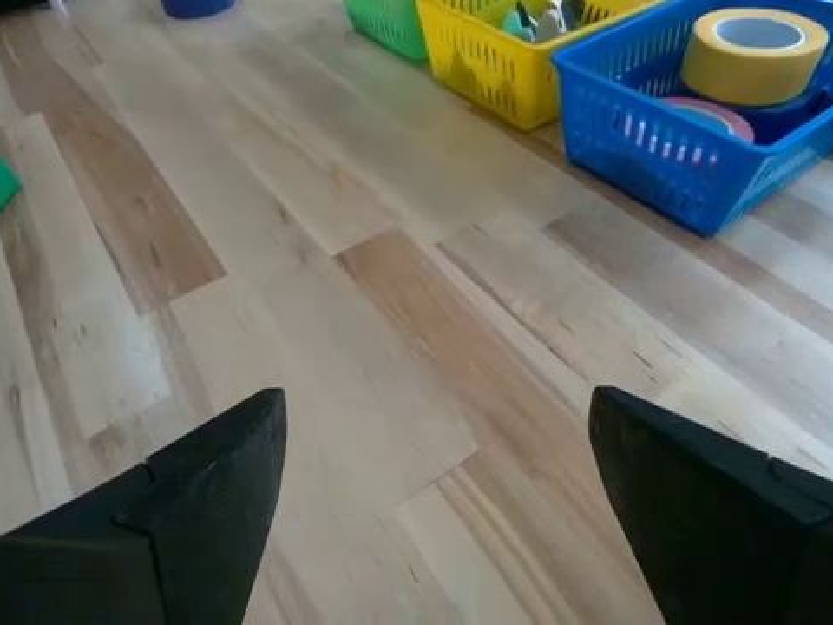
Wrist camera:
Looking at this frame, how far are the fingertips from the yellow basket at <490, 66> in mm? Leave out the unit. 263
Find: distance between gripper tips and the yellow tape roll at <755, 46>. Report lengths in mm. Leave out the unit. 295
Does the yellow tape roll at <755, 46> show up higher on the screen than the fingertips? yes
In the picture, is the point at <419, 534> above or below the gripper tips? below
